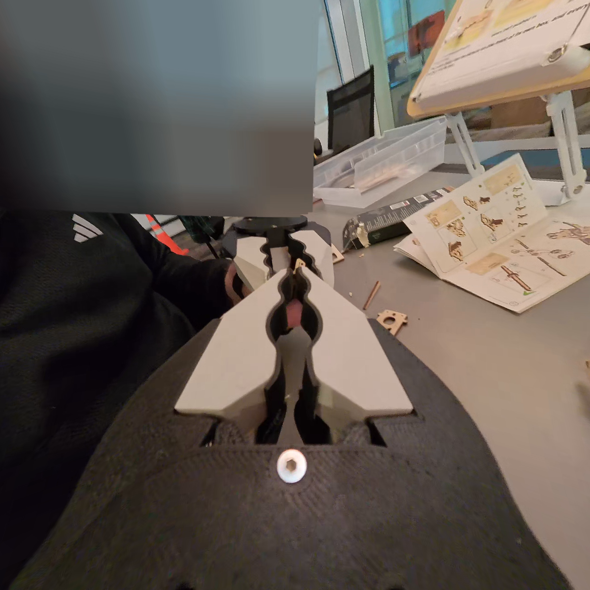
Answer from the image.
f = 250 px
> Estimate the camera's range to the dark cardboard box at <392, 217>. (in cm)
42.8 centimeters.
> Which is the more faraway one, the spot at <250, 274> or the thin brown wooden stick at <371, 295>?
The thin brown wooden stick at <371, 295>.
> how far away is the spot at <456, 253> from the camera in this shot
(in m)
0.306 meters.
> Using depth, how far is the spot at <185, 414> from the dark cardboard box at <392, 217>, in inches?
17.6 inches.
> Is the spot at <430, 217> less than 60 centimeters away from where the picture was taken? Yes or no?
Yes.
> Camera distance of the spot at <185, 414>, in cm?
6.3 centimeters.
